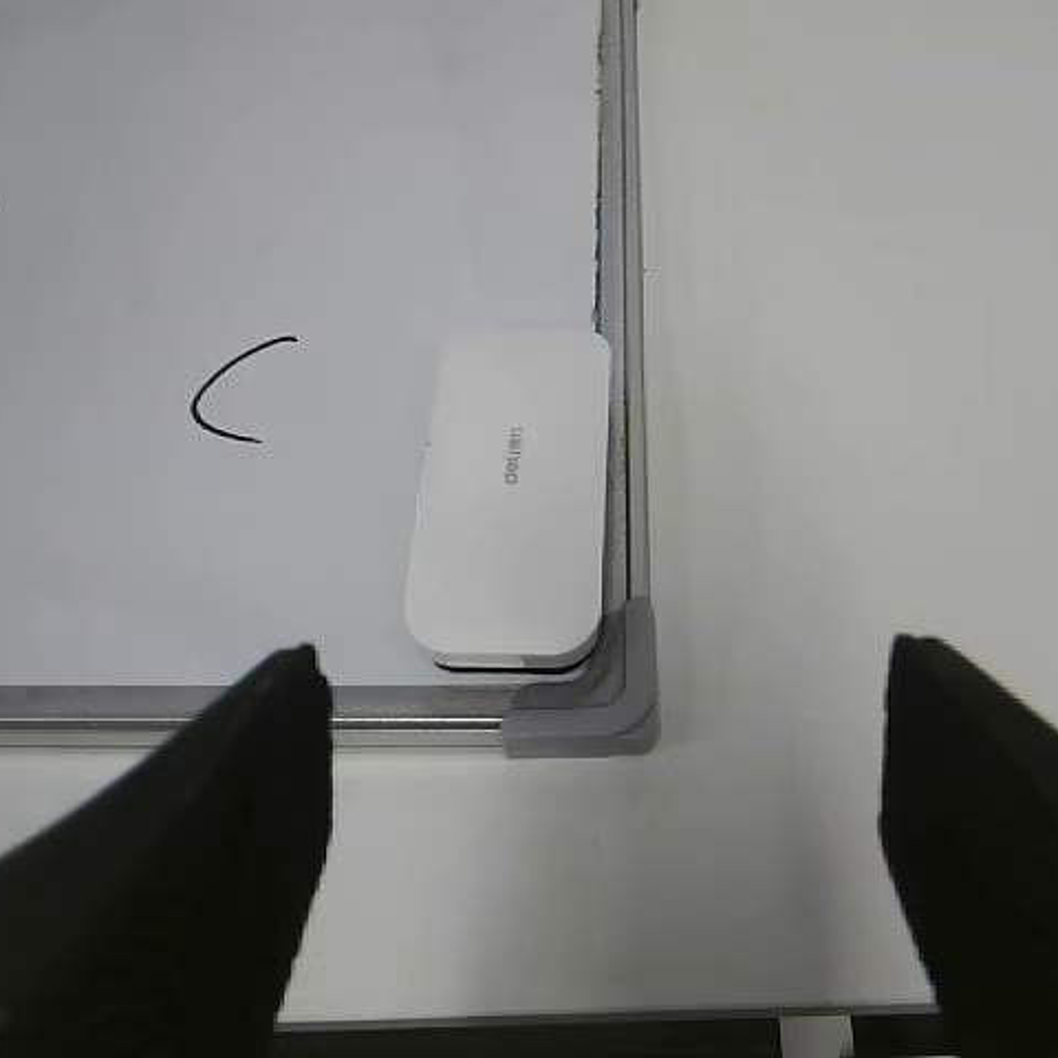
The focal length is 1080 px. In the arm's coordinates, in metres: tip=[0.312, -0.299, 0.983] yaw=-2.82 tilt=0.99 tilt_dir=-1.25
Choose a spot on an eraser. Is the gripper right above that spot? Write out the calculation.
Eraser: pixel (514, 492)
Spot straight below the gripper: (588, 992)
Error right in the image ≈ -0.023 m
Error up in the image ≈ 0.148 m
Image right, in the arm's axes = (cos(yaw), sin(yaw)) = (cos(-2.82), sin(-2.82)) = (-0.949, -0.316)
Image up, in the arm's axes = (-sin(yaw), cos(yaw)) = (0.316, -0.949)
Move = error right × image right + error up × image up = -0.023 × (-0.949, -0.316) + 0.148 × (0.316, -0.949) = (0.069, -0.133) m
Target = tip + move = (0.312, -0.299) + (0.069, -0.133) = (0.381, -0.432) m
Distance to move = √(0.069² + (-0.133)²) = 0.150 m
Lined up (within 0.02 m)? 0.150 ≥ 0.02, so no
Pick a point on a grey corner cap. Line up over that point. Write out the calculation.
Grey corner cap: pixel (607, 702)
Spot straight below the gripper: (588, 992)
Error right in the image ≈ 0.007 m
Error up in the image ≈ 0.080 m
Image right, in the arm's axes = (cos(yaw), sin(yaw)) = (cos(-2.82), sin(-2.82)) = (-0.949, -0.316)
Image up, in the arm's axes = (-sin(yaw), cos(yaw)) = (0.316, -0.949)
Move = error right × image right + error up × image up = 0.007 × (-0.949, -0.316) + 0.080 × (0.316, -0.949) = (0.019, -0.078) m
Target = tip + move = (0.312, -0.299) + (0.019, -0.078) = (0.331, -0.377) m
Distance to move = √(0.019² + (-0.078)²) = 0.080 m
Lined up before moving (within 0.02 m)? 0.080 ≥ 0.02, so no
